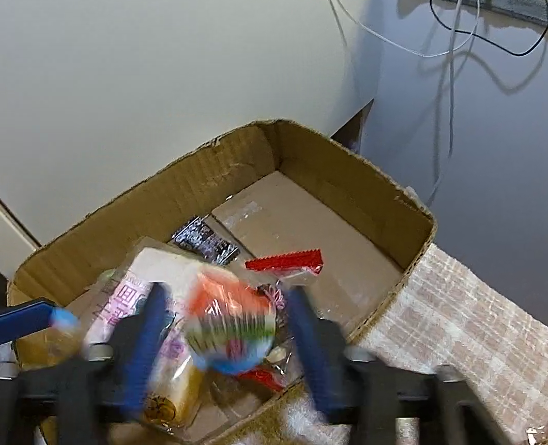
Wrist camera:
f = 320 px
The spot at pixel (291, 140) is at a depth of 26.6 cm.
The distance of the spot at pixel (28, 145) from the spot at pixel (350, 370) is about 24.0 cm.
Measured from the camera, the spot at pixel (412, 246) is 20.8 cm away.
